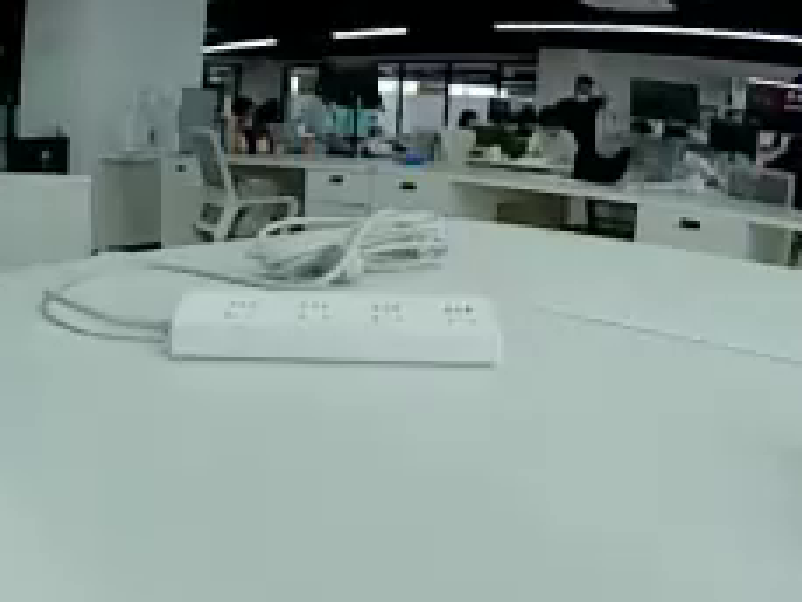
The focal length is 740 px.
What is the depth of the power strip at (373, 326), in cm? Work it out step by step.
Actual size ≈ 20.5 cm
Opposite edges: (170, 321), (499, 330)
Size in the image = √((499 - 170)² + (330 - 321)²) = 329 px
Depth = focal length × actual size / size in the image = 740 × 20.5 / 329 = 46.1 cm
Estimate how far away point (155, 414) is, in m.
0.356
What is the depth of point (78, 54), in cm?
430.0
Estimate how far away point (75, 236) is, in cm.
214.0
